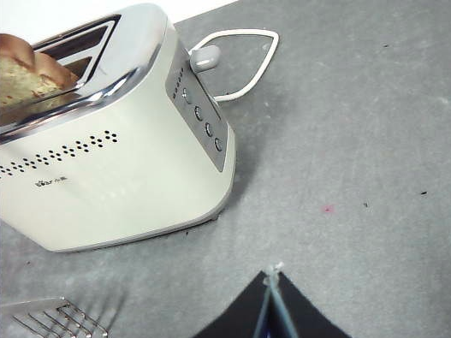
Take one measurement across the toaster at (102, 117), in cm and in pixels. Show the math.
True span ≈ 21.4 cm
Edges: (80, 26), (132, 239)
Apparent span = √((132 - 80)² + (239 - 26)²) = 219 px
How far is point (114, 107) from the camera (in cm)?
28.8
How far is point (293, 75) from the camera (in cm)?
53.1
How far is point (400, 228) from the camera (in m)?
0.340
